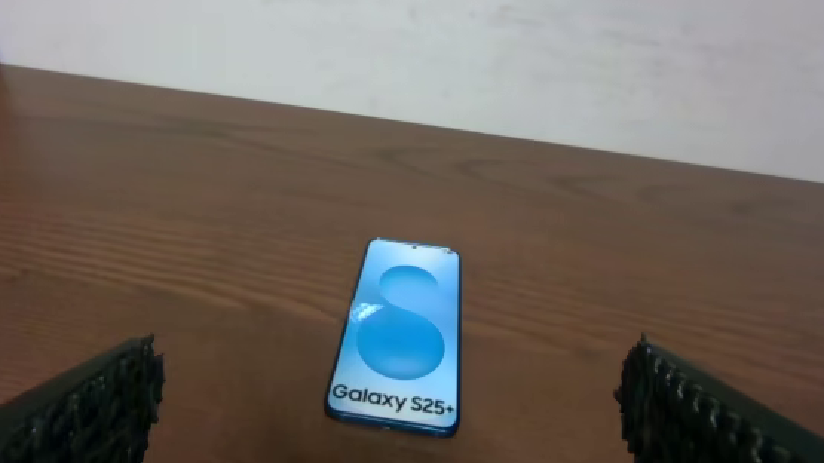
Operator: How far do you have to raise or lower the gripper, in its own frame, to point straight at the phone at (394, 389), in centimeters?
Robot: down 14.6
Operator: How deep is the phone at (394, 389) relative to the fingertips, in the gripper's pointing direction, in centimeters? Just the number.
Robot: 12.6
